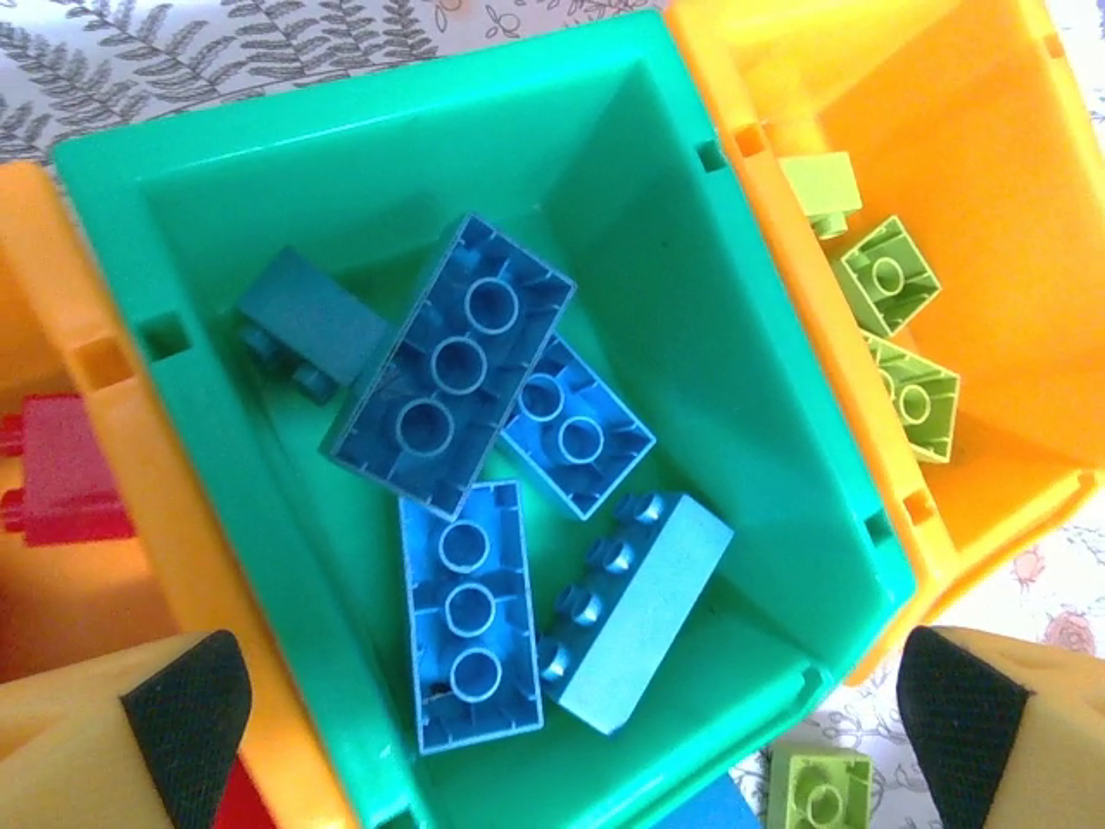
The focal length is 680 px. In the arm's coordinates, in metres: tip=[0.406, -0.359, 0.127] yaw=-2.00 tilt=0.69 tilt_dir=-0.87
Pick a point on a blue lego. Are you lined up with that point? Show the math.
Blue lego: at (618, 620)
Spot straight below the gripper: (462, 600)
Offset right in the image ≈ 0.038 m
Offset up in the image ≈ -0.006 m
Image right, in the arm's axes = (cos(yaw), sin(yaw)) = (cos(-2.00), sin(-2.00)) = (-0.416, -0.909)
Image up, in the arm's axes = (-sin(yaw), cos(yaw)) = (0.909, -0.416)
Move = offset right × image right + offset up × image up = 0.038 × (-0.416, -0.909) + (-0.006) × (0.909, -0.416) = (-0.021, -0.032) m
Goal = tip + move = (0.406, -0.359) + (-0.021, -0.032) = (0.385, -0.391) m
Distance to move = √((-0.021)² + (-0.032)²) = 0.038 m
Lined up (within 0.02 m)? 0.038 ≥ 0.02, so no
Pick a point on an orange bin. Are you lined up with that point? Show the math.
Orange bin: at (950, 99)
Spot straight below the gripper: (462, 600)
Offset right in the image ≈ 0.143 m
Offset up in the image ≈ 0.146 m
Image right, in the arm's axes = (cos(yaw), sin(yaw)) = (cos(-2.00), sin(-2.00)) = (-0.416, -0.909)
Image up, in the arm's axes = (-sin(yaw), cos(yaw)) = (0.909, -0.416)
Move = offset right × image right + offset up × image up = 0.143 × (-0.416, -0.909) + 0.146 × (0.909, -0.416) = (0.073, -0.191) m
Goal = tip + move = (0.406, -0.359) + (0.073, -0.191) = (0.479, -0.550) m
Distance to move = √(0.073² + (-0.191)²) = 0.204 m
Lined up (within 0.02 m)? 0.204 ≥ 0.02, so no
